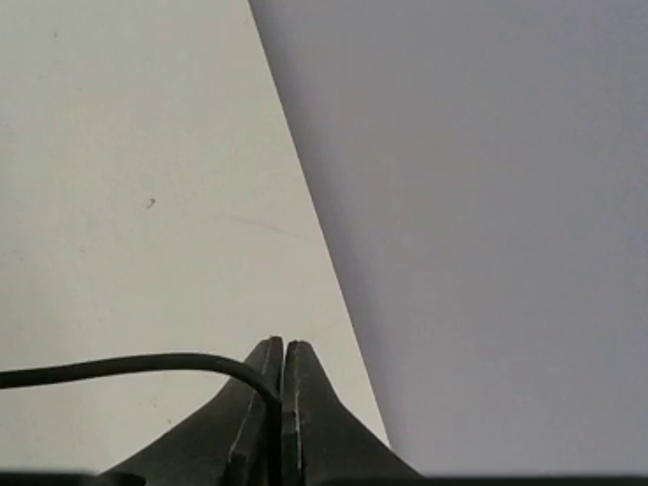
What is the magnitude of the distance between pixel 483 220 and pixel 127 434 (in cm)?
30.0

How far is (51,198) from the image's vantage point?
1.412 ft

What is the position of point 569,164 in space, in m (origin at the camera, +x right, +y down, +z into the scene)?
(0.170, -0.054, 0.483)

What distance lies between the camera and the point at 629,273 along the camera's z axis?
47.2 centimetres

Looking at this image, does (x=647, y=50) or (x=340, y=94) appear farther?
(x=340, y=94)

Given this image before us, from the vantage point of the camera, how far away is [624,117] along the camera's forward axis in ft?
1.49

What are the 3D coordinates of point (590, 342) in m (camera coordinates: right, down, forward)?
(0.193, 0.072, 0.497)

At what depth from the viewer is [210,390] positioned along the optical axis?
1.600ft

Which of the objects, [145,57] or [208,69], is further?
[208,69]

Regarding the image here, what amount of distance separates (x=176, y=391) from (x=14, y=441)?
115 millimetres

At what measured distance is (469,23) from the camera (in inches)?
19.93

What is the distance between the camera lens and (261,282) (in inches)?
21.60

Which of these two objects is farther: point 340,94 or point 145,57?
point 340,94

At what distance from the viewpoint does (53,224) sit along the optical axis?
16.81 inches

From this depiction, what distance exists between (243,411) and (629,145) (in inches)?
16.59

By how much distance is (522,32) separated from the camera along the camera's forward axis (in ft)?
1.59

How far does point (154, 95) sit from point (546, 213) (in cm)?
29.8
